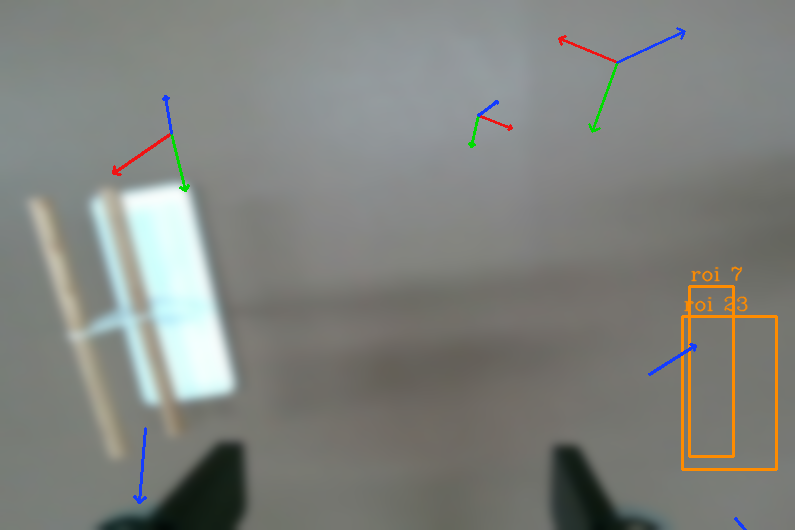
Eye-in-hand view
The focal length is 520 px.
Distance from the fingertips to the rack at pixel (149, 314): 39.3cm.
